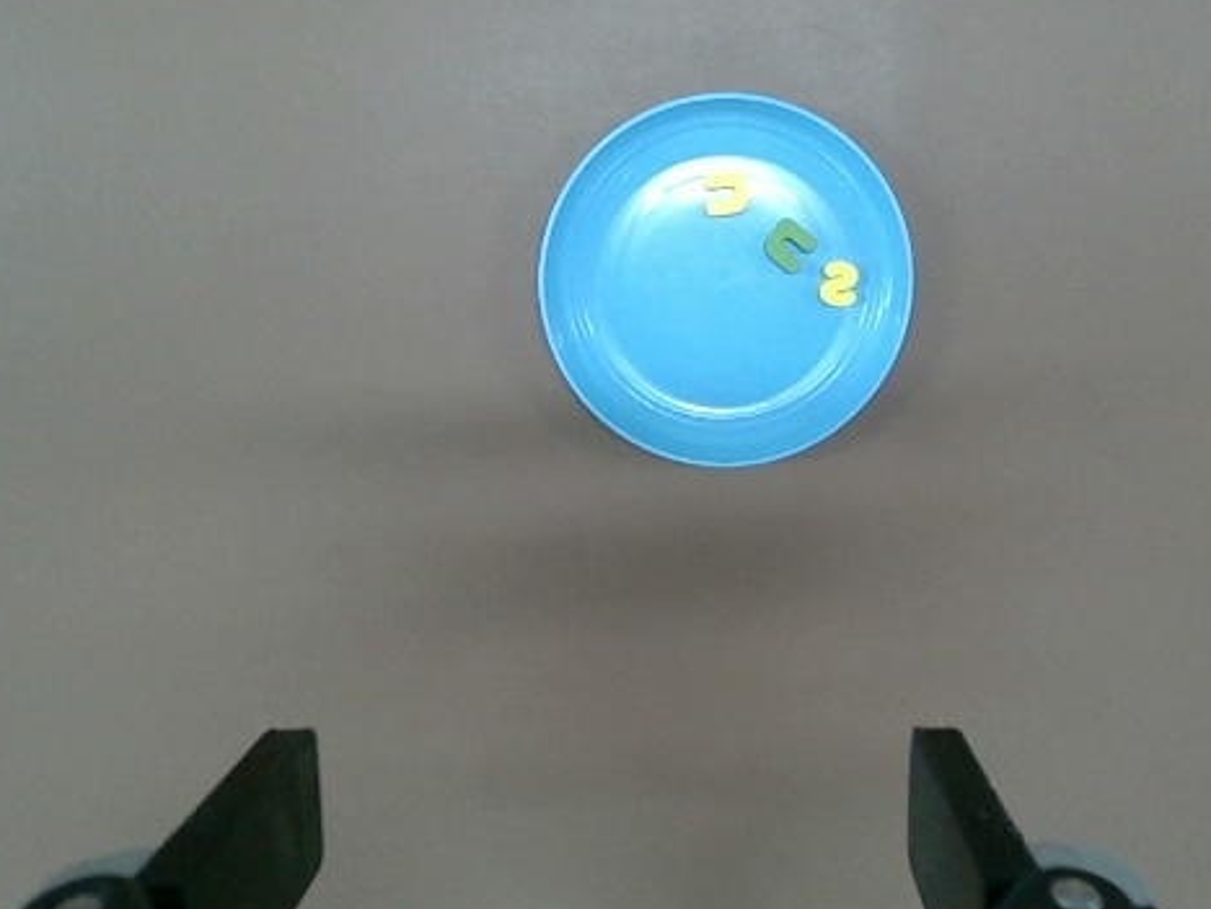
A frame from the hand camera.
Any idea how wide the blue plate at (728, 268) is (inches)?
~7.8 inches
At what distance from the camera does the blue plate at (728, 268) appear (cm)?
~54.4 centimeters
